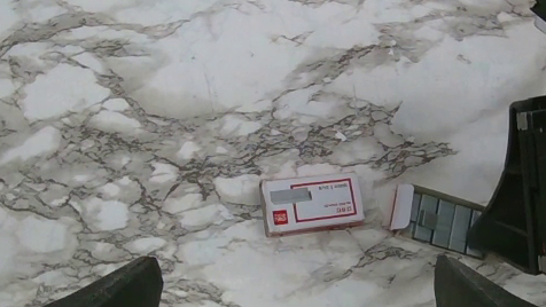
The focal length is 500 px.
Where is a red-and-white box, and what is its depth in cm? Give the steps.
Pixel: (311, 205)
Opposite edges: (263, 208), (360, 196)
Size in pixels = √((360 − 263)² + (208 − 196)²) = 98 px
True size ≈ 6.8 cm
Depth = focal length × true size ÷ size in pixels = 500 × 6.8 ÷ 98 = 34.7 cm
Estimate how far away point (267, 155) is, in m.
0.36
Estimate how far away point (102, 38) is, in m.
0.36
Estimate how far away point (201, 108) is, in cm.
36.3
